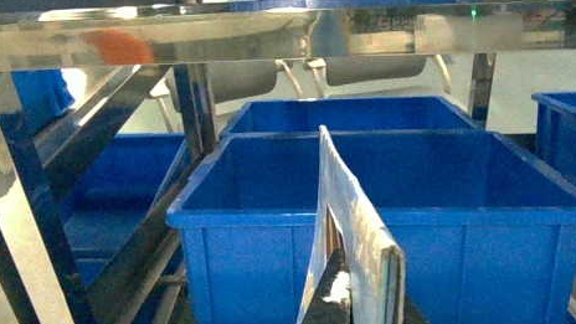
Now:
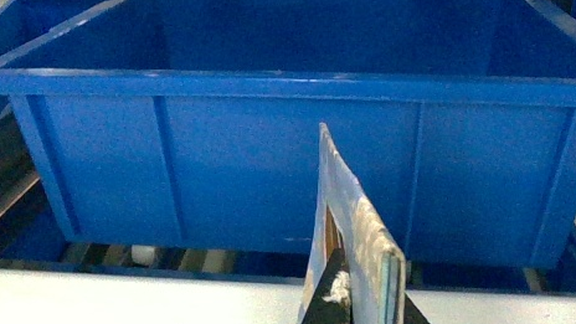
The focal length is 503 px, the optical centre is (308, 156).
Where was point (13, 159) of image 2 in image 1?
[127, 280]
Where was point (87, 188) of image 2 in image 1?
[226, 295]
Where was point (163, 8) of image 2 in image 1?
[236, 157]
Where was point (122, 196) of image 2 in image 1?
[251, 301]
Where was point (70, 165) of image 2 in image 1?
[216, 279]
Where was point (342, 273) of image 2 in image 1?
on the gripper
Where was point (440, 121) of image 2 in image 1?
[476, 238]
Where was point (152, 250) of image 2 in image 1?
out of view
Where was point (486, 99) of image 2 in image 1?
[505, 224]
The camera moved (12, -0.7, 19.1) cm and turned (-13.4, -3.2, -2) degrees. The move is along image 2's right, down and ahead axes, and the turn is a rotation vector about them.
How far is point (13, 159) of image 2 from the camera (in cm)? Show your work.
Same point in image 1: (127, 280)
Lens distortion: small
Without the rotation = (127, 280) rotated by (13.4, 3.2, 2) degrees = (161, 153)
Shift in x = 161 − 13 = 148 px
Pixels from centre = 161 − 308 = -147 px
Depth = (focal length × move right − pixels from centre × move ahead) ÷ shift = (503 × 12 − (-147) × 19.1) ÷ 148 = (6036 − (-2807.7)) ÷ 148 = 8843.7 ÷ 148 = 59.8 cm
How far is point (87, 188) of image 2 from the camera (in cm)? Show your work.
Same point in image 1: (226, 295)
Lens distortion: small
Without the rotation = (226, 295) rotated by (13.4, 3.2, 2) degrees = (254, 171)
Shift in x = 254 − 87 = 167 px
Pixels from centre = 254 − 308 = -54 px
Depth = (focal length × move right − pixels from centre × move ahead) ÷ shift = (503 × 12 − (-54) × 19.1) ÷ 167 = (6036 − (-1031.4)) ÷ 167 = 7067.4 ÷ 167 = 42.3 cm
